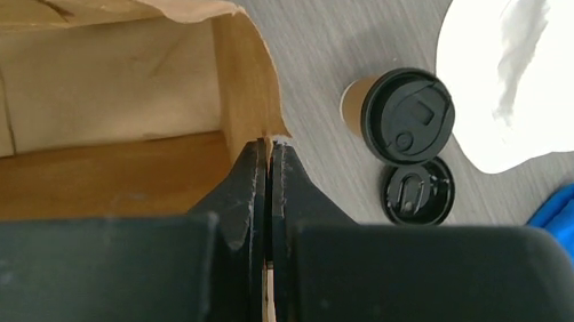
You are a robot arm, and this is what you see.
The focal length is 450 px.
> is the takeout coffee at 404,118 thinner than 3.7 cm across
no
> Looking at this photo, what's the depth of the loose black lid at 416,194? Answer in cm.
50.5 cm
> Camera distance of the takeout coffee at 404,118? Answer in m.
0.381 m
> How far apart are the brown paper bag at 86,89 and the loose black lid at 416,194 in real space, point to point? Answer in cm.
36.3 cm
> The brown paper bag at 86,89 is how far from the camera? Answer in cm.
39.2 cm
